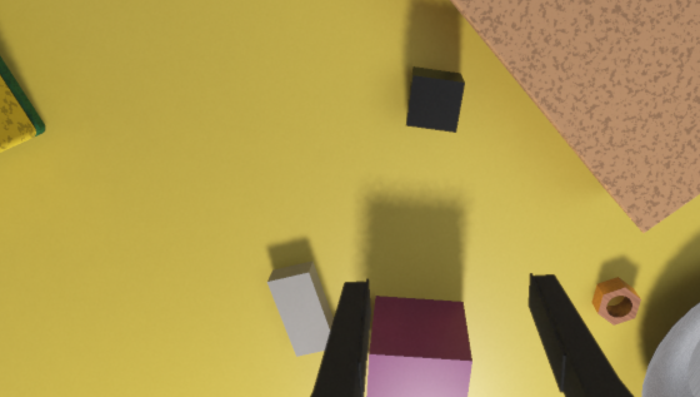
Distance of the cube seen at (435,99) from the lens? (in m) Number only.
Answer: 0.223
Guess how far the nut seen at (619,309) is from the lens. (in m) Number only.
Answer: 0.272
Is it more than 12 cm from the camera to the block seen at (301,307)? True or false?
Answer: true
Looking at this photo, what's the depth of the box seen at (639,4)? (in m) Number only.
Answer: 0.177
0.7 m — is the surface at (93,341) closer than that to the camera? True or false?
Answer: true
